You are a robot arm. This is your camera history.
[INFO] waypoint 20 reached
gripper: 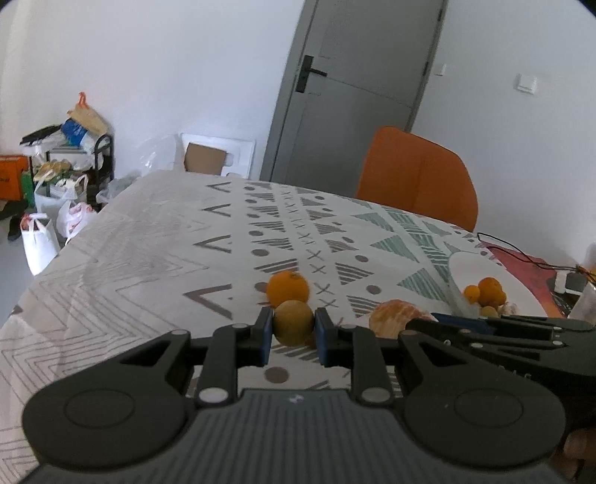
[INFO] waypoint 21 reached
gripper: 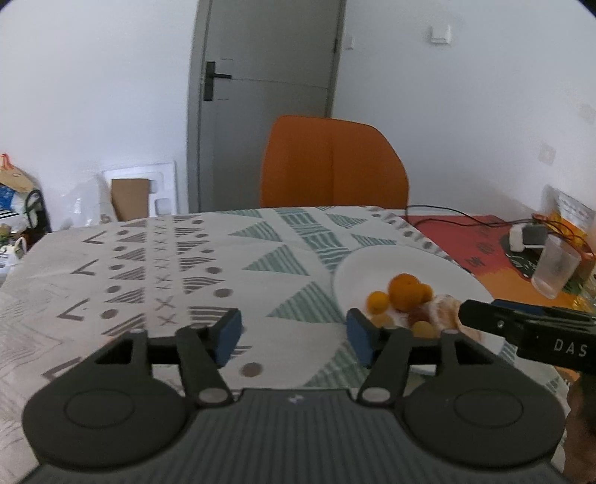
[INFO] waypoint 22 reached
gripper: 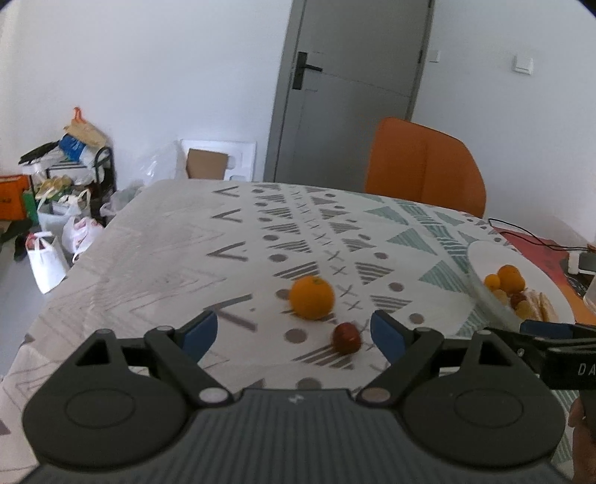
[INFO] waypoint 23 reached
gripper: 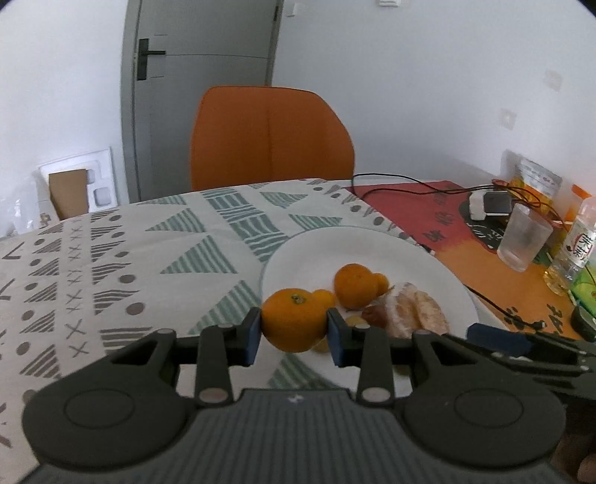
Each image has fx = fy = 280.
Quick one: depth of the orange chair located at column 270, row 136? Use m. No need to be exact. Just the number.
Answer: 0.7
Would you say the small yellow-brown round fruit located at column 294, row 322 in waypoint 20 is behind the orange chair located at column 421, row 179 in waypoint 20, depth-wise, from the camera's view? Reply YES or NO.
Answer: NO
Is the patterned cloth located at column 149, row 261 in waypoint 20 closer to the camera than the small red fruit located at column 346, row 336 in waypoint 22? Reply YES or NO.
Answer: NO
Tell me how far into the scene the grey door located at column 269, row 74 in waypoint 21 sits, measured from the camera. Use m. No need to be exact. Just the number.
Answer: 1.4
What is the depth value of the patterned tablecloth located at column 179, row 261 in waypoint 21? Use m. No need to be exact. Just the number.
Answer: 0.3
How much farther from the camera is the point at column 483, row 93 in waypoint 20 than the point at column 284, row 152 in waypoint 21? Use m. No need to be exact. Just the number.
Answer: 0.3
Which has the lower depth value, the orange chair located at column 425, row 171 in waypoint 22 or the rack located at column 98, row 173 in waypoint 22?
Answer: orange chair
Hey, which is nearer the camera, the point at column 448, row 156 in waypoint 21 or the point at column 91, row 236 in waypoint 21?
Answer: point at column 91, row 236 in waypoint 21
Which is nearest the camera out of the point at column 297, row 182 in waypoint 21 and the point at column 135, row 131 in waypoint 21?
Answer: point at column 297, row 182 in waypoint 21
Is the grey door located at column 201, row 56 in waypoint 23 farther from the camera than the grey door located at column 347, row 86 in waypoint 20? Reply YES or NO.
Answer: NO
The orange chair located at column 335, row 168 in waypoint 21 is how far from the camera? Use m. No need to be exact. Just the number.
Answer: 0.8
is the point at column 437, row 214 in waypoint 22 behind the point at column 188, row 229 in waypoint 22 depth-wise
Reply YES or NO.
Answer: YES
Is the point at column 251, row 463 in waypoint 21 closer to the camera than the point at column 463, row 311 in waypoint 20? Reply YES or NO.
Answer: YES
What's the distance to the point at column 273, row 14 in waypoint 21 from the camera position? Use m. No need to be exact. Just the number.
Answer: 1.2
